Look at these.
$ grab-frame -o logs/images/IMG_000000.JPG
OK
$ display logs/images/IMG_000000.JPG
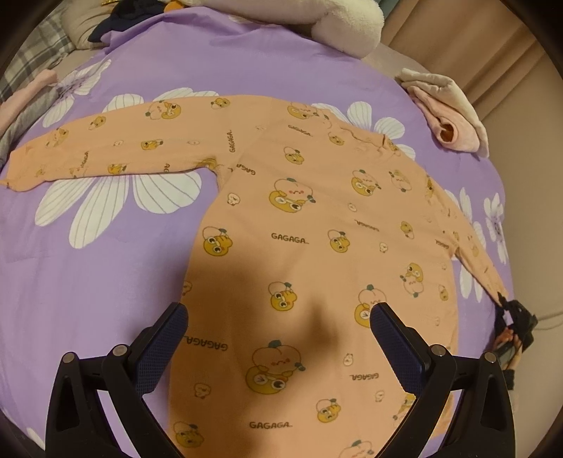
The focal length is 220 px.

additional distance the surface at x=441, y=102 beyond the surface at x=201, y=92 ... 3in
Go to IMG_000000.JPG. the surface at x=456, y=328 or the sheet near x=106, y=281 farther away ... the surface at x=456, y=328
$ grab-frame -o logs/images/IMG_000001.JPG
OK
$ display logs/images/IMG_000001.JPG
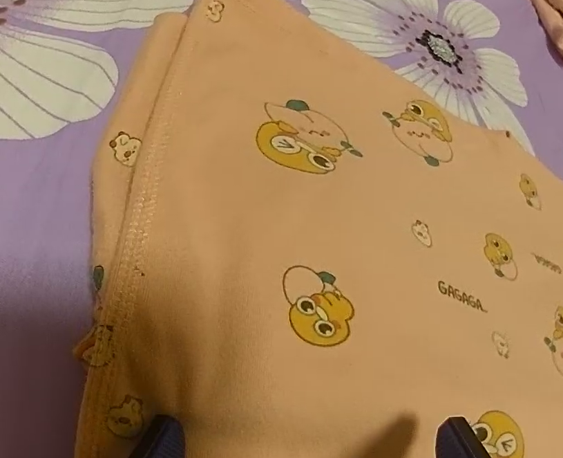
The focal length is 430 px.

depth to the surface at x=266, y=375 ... 4in
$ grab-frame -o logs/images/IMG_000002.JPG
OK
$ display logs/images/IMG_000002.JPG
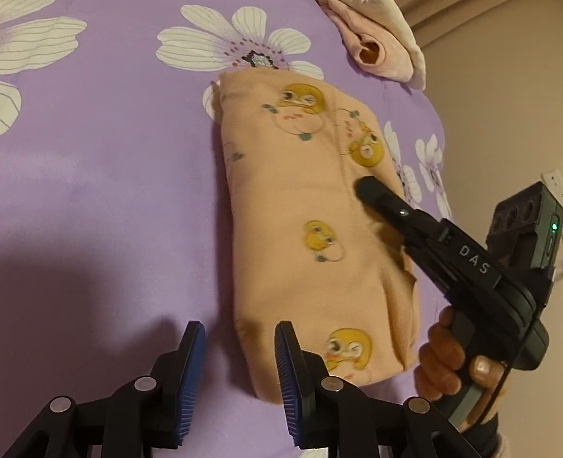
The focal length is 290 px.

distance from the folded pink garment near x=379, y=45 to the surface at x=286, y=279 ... 18in
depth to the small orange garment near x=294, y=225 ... 6in
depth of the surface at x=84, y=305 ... 4in
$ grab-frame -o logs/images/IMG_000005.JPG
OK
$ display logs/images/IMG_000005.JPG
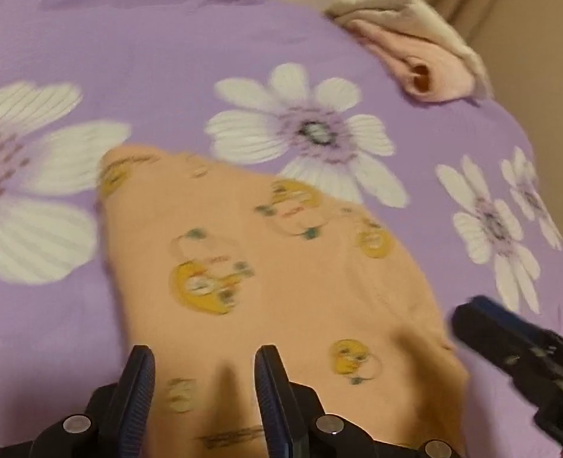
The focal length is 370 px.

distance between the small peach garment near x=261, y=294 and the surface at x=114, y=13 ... 15in
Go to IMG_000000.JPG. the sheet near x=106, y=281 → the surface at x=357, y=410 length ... 10in
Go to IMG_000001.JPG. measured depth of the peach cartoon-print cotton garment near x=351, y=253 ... 6in
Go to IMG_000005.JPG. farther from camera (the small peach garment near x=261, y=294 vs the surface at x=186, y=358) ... the small peach garment near x=261, y=294
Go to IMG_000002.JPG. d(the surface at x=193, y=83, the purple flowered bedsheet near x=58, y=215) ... 6in
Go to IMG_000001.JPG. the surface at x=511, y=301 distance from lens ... 7in
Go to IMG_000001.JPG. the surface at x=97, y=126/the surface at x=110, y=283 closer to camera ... the surface at x=110, y=283
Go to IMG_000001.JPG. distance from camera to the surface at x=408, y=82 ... 9in
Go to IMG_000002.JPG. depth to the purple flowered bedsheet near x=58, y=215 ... 4in
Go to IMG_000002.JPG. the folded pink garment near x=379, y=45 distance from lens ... 16in
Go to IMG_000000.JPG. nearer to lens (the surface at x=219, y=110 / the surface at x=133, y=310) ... the surface at x=133, y=310
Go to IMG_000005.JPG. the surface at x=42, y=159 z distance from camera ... 8in
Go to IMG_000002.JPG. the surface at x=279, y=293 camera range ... 6in
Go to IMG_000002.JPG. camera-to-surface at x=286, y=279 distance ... 6in
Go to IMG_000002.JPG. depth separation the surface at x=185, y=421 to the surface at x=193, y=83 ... 6in
